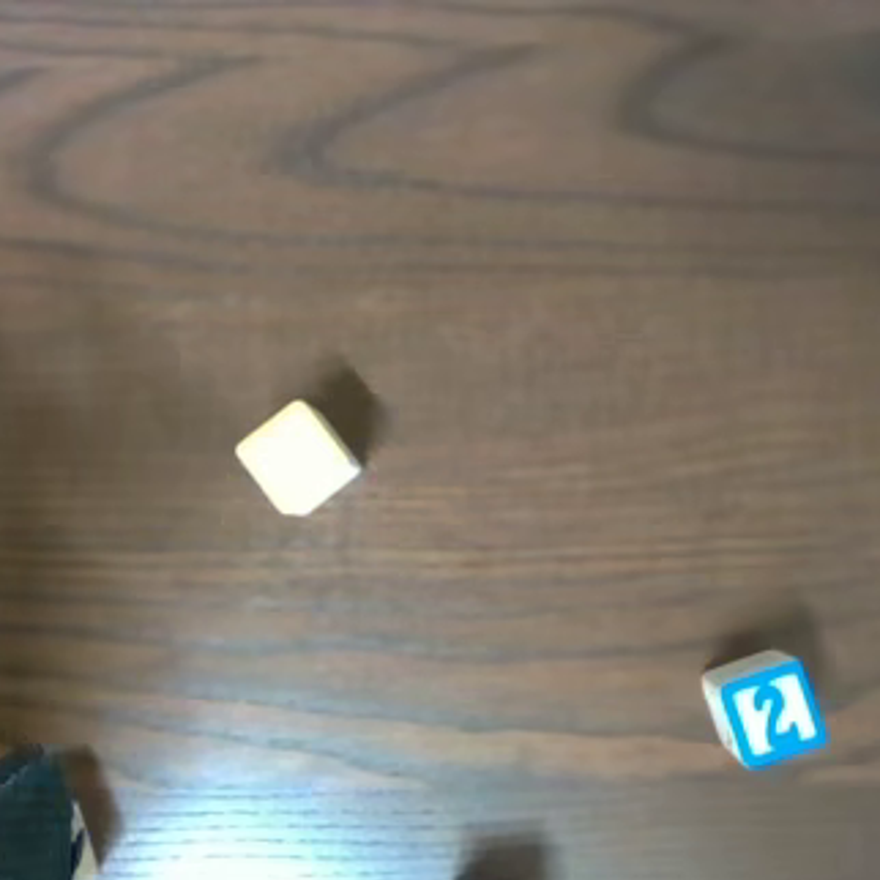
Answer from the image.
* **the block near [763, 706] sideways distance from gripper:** right: 0.095 m
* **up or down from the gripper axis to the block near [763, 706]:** down
